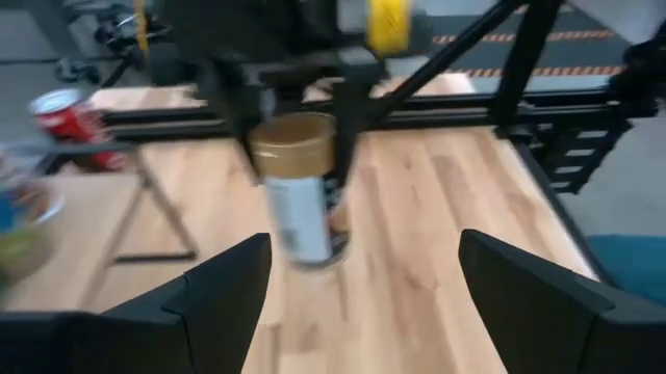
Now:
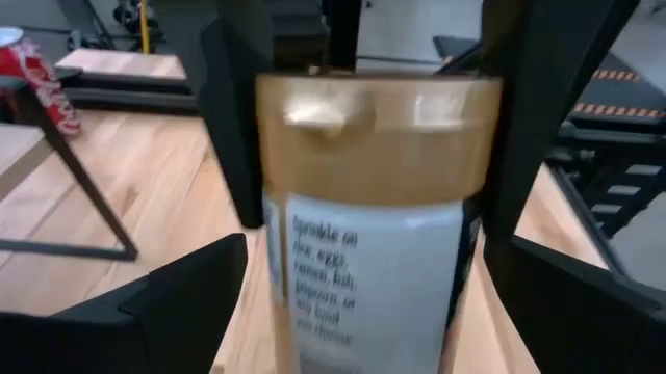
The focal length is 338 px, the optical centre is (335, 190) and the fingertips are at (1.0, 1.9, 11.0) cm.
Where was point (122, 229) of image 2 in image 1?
[185, 232]
